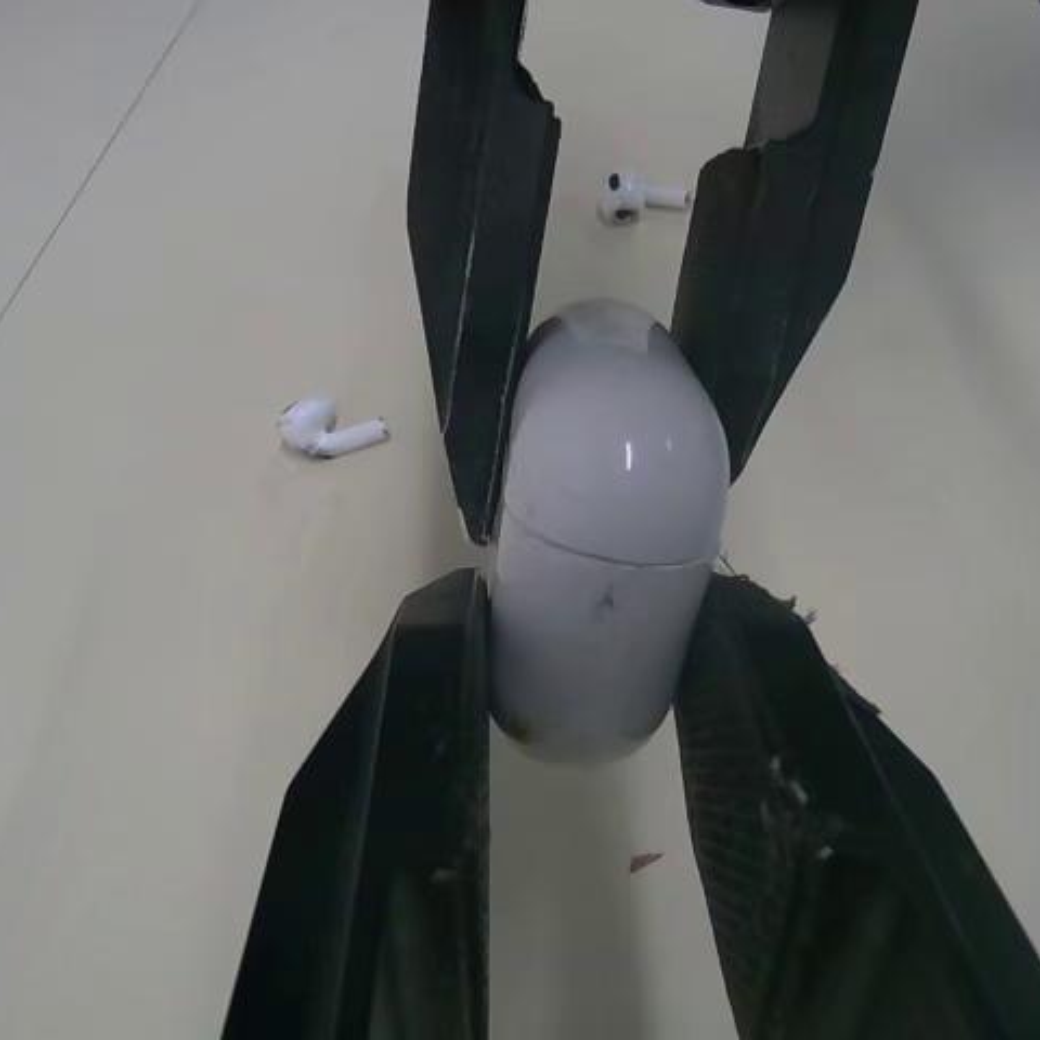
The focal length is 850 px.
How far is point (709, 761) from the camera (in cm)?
7.4
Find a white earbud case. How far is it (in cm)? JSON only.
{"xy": [609, 542], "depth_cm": 7.4}
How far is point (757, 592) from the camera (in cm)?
7.8
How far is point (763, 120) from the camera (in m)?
0.10
